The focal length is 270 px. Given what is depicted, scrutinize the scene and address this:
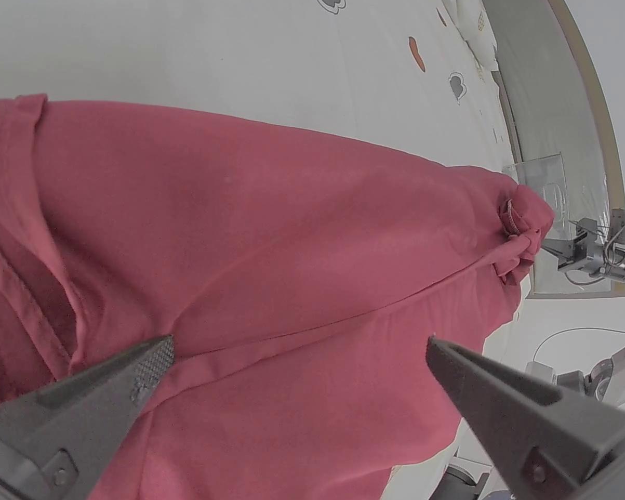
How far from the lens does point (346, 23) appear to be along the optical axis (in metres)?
0.151

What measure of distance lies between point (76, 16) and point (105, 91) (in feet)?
0.109

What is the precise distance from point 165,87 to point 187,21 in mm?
35

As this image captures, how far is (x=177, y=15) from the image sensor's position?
74 millimetres

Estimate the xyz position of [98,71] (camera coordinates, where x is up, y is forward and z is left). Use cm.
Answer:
(5.5, 5.8, 6.8)

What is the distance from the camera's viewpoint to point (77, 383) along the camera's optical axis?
0.050m

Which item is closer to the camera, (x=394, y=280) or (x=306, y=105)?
(x=306, y=105)

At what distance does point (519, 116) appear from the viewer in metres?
0.802

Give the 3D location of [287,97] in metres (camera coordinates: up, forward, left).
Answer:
(0.071, 0.114, 0.011)

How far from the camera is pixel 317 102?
12.8cm

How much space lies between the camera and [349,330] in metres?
0.132

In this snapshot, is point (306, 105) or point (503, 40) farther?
point (503, 40)

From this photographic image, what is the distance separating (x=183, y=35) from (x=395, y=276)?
0.516 feet

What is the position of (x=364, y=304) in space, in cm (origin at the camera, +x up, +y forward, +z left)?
(-2.8, 13.8, -2.7)

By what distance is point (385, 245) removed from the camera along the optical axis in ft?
0.470

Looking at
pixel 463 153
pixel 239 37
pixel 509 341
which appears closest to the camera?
pixel 239 37

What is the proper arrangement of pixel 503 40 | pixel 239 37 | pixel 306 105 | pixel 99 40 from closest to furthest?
pixel 99 40 → pixel 239 37 → pixel 306 105 → pixel 503 40

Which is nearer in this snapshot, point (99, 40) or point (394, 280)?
point (99, 40)

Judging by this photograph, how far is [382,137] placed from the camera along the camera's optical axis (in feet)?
0.558

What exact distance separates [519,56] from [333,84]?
3.842 ft

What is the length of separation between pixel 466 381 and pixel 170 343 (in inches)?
3.69

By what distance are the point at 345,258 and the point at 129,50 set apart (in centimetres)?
12.1

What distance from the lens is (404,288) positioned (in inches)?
6.35
